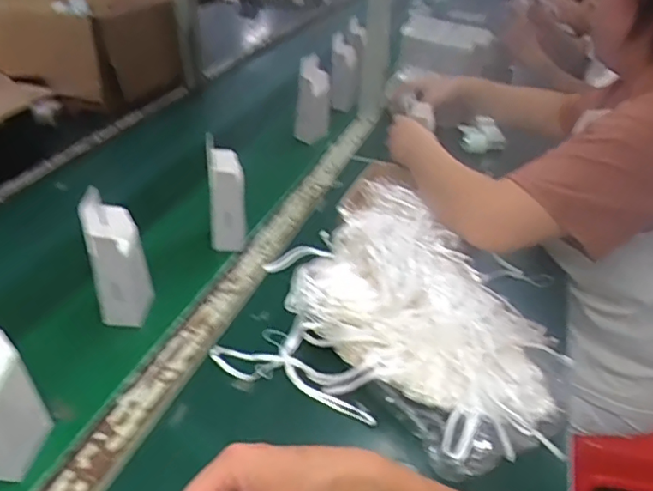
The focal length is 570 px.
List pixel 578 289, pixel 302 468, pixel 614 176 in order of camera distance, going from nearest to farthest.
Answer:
pixel 302 468, pixel 614 176, pixel 578 289

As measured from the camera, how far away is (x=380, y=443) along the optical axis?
572 millimetres

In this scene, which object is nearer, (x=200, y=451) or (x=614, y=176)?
(x=200, y=451)

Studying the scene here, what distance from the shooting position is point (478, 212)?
76.5 cm

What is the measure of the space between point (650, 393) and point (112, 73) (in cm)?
104.9

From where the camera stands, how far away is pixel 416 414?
56.8cm

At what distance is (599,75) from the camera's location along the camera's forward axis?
1325 millimetres

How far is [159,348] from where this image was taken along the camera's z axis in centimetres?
65.2

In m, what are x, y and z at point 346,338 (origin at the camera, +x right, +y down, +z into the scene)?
(0.022, 0.101, 0.620)

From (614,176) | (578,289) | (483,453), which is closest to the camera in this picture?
(483,453)

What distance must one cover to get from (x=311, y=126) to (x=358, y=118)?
0.154 m

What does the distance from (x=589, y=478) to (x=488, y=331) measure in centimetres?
46.4

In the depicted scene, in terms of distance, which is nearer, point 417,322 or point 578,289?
point 417,322

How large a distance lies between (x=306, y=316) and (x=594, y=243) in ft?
1.448

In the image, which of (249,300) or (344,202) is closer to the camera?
(249,300)

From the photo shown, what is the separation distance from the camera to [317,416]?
0.592m

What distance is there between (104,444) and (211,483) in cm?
17.2

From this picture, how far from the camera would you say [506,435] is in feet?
1.729

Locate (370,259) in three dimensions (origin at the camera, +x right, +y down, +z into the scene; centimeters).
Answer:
(4.8, 1.5, 61.8)

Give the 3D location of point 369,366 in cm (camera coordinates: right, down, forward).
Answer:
(4.5, 12.5, 59.3)

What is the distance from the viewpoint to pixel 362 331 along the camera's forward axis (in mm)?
613

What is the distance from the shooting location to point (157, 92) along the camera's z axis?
1.192 m

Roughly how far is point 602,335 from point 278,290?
458 mm
